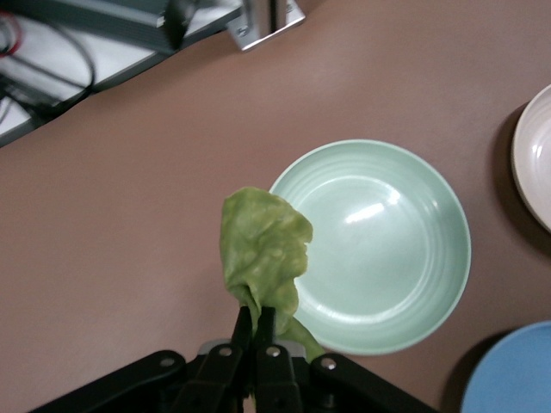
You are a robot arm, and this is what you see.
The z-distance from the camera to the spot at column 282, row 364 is 109 millimeters.
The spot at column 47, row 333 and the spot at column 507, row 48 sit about 570 millimeters from each other.
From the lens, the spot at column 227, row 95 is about 365 millimeters away.
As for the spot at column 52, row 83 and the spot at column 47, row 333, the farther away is the spot at column 52, row 83.
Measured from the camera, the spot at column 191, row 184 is 347 millimeters away.
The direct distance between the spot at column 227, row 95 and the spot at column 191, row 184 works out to 106 millimeters.
